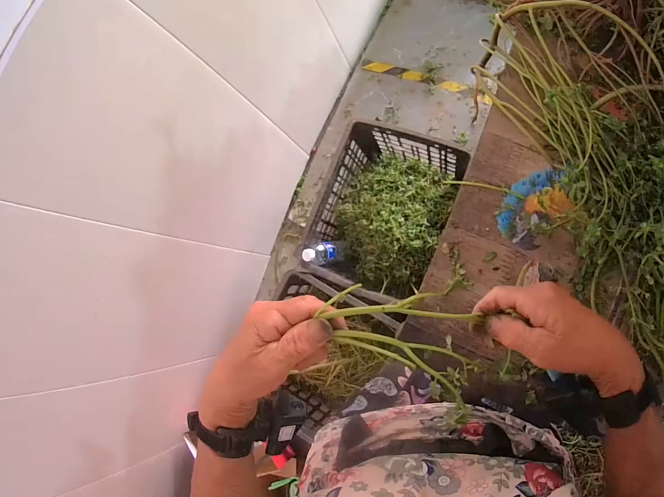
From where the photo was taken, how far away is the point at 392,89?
116.5 centimetres

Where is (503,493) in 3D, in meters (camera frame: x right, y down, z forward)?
(0.126, 0.190, 0.190)

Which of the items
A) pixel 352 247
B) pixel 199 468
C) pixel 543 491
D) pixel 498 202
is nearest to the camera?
pixel 543 491

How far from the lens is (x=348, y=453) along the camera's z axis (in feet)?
1.068

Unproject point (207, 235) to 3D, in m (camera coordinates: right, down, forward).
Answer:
(-0.335, -0.036, 0.881)

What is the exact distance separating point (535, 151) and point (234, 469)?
1.519 ft

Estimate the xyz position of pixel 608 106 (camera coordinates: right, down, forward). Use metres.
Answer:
(0.349, -0.189, 0.308)

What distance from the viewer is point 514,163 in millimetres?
349

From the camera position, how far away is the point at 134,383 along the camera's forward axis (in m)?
0.853

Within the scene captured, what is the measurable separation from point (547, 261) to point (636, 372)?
0.177m

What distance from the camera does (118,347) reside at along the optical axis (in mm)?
741

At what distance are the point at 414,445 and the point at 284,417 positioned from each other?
5.10 inches

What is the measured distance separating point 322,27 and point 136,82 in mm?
658

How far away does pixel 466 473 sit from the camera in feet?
0.736

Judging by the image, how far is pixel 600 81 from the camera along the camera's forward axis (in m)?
0.319

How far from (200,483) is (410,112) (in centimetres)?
121.2

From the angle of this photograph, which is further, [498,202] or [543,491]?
[498,202]

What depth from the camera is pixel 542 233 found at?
0.332m

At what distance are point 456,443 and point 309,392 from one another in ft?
3.098

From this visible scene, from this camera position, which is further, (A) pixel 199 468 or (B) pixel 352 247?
(B) pixel 352 247

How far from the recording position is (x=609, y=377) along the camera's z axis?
179 mm

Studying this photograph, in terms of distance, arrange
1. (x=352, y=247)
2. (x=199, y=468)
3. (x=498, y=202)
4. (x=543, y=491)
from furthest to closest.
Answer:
(x=352, y=247) → (x=498, y=202) → (x=199, y=468) → (x=543, y=491)
